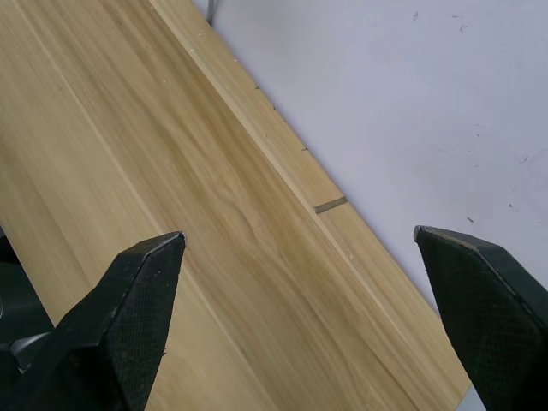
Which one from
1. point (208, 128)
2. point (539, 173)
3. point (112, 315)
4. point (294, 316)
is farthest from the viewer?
point (208, 128)

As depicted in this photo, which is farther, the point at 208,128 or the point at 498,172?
the point at 208,128

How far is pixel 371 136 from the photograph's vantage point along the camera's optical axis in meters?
0.340

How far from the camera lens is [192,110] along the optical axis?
365 millimetres

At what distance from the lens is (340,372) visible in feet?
0.953

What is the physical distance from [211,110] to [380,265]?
25.3 cm

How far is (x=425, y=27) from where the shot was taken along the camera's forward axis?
0.256 m

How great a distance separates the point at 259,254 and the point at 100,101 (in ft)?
0.722

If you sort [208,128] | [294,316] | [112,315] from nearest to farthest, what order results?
[112,315] < [294,316] < [208,128]

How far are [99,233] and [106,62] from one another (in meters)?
0.200

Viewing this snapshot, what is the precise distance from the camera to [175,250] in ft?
0.314

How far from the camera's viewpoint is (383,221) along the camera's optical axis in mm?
377

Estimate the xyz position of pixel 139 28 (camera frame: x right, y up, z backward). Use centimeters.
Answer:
(-16.0, 20.9, -39.6)

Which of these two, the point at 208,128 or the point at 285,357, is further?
the point at 208,128

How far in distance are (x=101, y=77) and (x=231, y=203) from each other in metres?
0.191

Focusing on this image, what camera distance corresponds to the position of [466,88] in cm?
25.3

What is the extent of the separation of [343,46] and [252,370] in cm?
30.1

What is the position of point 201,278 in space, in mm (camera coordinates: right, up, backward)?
(-61, -64, -285)

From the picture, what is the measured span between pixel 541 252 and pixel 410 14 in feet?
0.707

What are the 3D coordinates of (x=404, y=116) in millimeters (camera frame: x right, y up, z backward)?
(119, 79, -301)

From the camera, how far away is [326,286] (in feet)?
1.060

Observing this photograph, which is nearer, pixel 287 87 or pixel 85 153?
pixel 85 153

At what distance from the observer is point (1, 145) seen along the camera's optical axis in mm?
278
